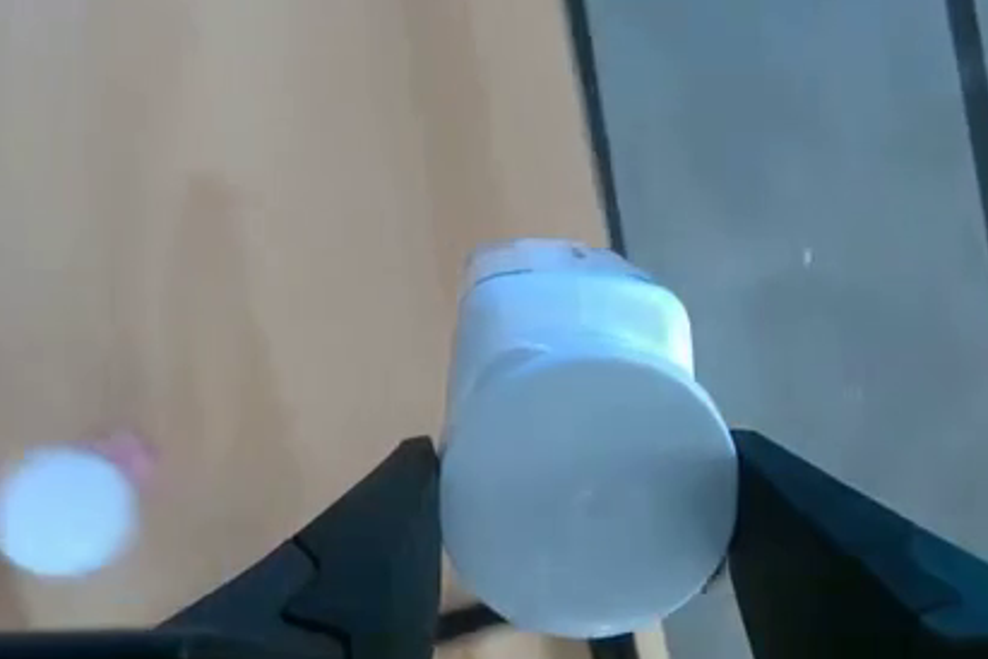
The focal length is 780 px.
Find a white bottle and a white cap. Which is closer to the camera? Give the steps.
White bottle: at (587, 453), depth ≈ 9.4 cm
White cap: at (58, 518), depth ≈ 16.4 cm
Comparison: 9.4 < 16.4
Closer: white bottle
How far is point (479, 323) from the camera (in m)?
0.110
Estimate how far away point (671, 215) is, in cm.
140.1
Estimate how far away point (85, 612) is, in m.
0.221
